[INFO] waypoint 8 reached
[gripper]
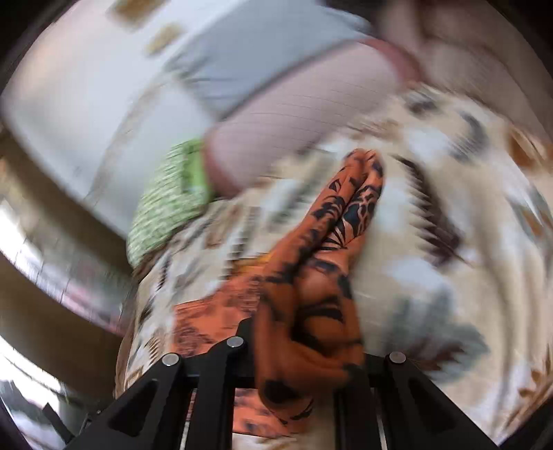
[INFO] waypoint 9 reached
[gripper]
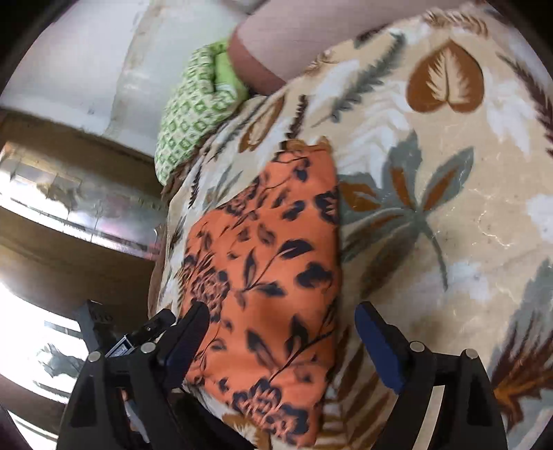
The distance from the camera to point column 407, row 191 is 16.0 cm.
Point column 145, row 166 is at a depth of 103.6 cm.
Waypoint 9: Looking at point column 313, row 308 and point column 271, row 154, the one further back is point column 271, row 154.
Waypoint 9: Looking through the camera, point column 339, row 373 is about 15.3 cm away.
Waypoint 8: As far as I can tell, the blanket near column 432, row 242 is 21.8 cm from the camera.
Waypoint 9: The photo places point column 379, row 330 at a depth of 8.2 cm.
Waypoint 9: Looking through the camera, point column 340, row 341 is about 16.5 cm away.
